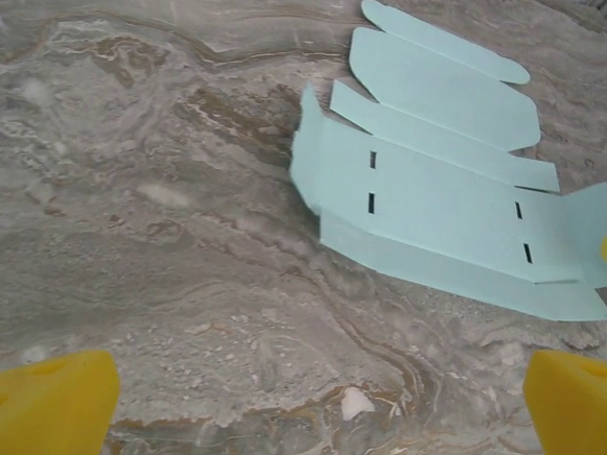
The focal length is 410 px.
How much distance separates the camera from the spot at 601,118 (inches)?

18.8 in

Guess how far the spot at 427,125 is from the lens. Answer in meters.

0.377 m

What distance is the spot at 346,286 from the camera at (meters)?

0.284 m

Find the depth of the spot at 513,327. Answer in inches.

12.3 in

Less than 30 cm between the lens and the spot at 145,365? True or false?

True

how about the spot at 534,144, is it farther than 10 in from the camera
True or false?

True

